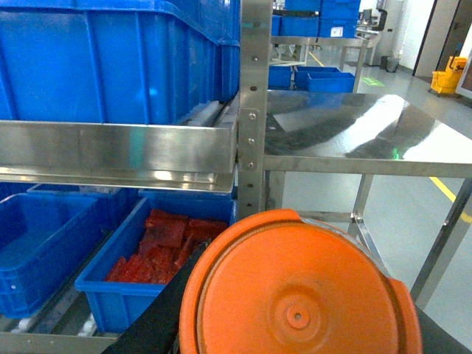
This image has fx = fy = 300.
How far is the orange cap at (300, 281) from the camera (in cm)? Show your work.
True size ≈ 4.9 cm
Edge pixels: (188, 281), (400, 281)
Apparent size = 400 − 188 = 212 px
Depth = focal length × true size ÷ apparent size = 300 × 4.9 ÷ 212 = 6.9 cm
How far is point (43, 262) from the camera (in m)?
0.812
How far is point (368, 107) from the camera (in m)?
1.028
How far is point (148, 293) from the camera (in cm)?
67.5
